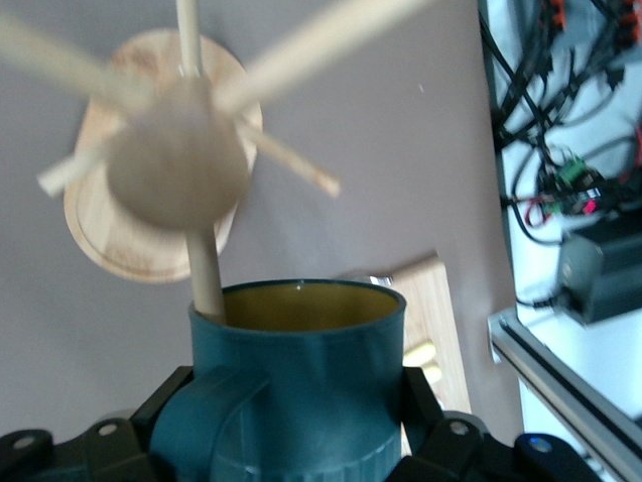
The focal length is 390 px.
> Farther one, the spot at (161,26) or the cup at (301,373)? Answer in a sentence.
Between the spot at (161,26) and the cup at (301,373), the more distant from the lens is the spot at (161,26).
